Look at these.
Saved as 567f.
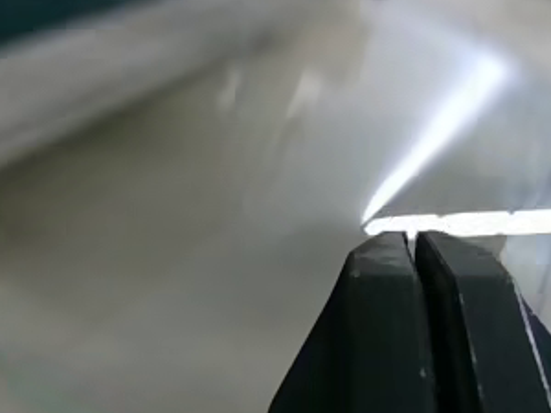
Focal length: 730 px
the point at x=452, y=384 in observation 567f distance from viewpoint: 6.4 centimetres
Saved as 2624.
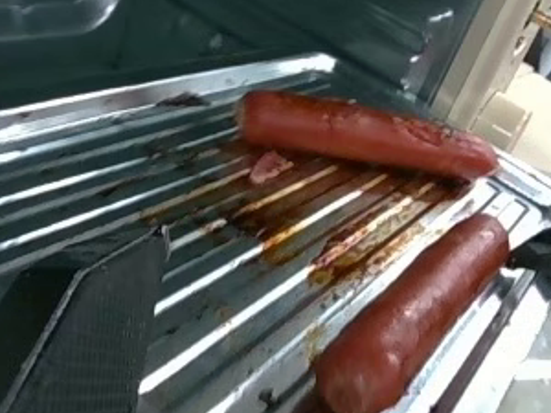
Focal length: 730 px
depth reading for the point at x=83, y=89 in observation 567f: 17.9 centimetres
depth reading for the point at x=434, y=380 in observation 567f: 6.3 centimetres
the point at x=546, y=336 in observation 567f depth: 6.7 centimetres
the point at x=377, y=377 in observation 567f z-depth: 6.3 centimetres
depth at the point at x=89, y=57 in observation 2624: 38.9 centimetres
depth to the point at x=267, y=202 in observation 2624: 25.2 centimetres
